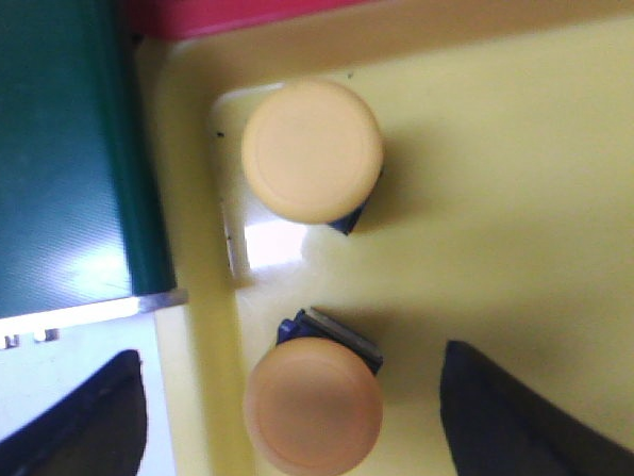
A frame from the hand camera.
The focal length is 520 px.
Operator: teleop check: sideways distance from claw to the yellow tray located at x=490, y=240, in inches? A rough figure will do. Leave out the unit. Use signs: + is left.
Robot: -3
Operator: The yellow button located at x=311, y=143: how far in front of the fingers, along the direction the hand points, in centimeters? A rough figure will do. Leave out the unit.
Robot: 5
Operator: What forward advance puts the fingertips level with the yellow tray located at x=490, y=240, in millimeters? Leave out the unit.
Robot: 102
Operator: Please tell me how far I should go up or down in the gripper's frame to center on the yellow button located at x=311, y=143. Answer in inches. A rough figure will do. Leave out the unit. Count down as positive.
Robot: -2
